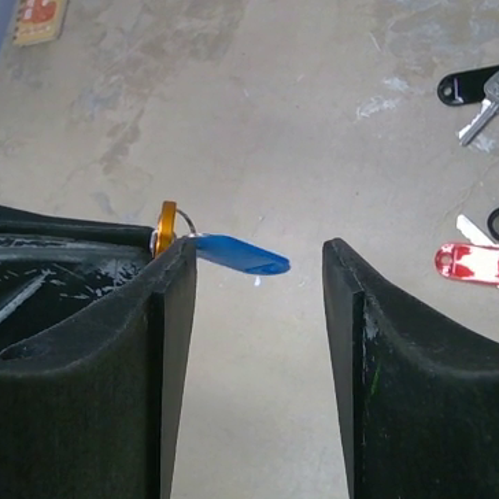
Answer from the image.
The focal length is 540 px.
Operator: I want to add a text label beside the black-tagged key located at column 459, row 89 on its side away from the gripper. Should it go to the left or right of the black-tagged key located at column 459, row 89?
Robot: right
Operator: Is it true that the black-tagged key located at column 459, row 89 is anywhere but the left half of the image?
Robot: yes
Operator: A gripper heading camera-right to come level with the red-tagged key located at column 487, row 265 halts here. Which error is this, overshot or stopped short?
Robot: stopped short
